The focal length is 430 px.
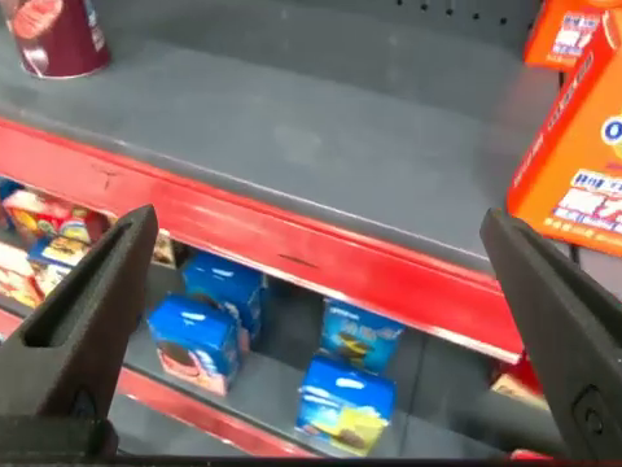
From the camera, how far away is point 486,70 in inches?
13.43

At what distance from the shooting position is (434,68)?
342 millimetres

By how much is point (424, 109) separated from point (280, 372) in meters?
0.414

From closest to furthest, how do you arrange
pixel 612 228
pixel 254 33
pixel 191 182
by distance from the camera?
1. pixel 612 228
2. pixel 191 182
3. pixel 254 33

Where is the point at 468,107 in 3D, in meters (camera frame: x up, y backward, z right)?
(0.090, -0.306, 0.112)

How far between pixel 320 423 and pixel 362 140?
351 millimetres

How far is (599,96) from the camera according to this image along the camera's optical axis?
0.550ft

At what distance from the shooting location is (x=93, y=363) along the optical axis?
0.080 m

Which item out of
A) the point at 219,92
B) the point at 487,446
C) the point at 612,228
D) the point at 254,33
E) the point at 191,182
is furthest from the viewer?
the point at 487,446

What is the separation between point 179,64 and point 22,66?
0.122 metres

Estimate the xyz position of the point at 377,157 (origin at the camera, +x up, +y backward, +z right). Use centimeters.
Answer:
(4.7, -26.3, 4.1)

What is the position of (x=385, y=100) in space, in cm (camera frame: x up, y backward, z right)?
(9.6, -30.8, 5.3)

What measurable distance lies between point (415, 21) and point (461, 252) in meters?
0.280

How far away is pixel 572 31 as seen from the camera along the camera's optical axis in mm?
333

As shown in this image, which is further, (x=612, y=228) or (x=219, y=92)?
(x=219, y=92)

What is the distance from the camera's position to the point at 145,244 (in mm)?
110

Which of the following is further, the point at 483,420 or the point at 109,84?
the point at 483,420

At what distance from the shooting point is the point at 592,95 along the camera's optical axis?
16.8cm

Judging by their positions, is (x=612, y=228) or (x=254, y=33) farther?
(x=254, y=33)

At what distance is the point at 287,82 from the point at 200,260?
0.306 m

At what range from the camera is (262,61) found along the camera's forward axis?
1.122 feet

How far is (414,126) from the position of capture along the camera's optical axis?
28.7cm

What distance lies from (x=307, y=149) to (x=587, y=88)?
0.480 ft
